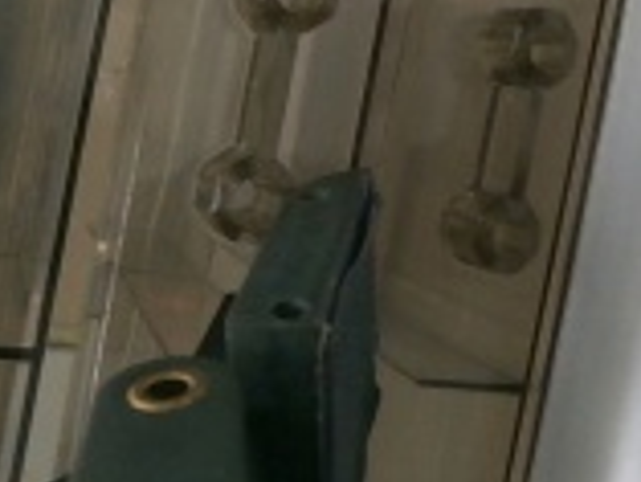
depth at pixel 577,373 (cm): 12.8
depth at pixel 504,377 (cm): 13.0
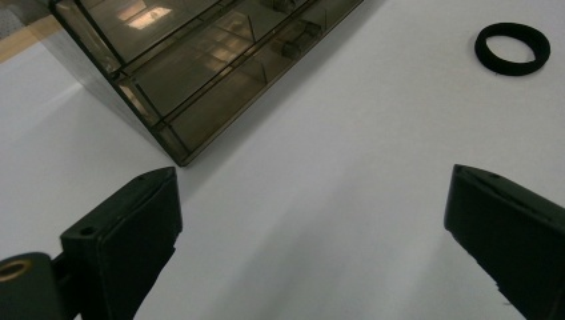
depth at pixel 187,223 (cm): 16.0
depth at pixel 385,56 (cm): 21.1
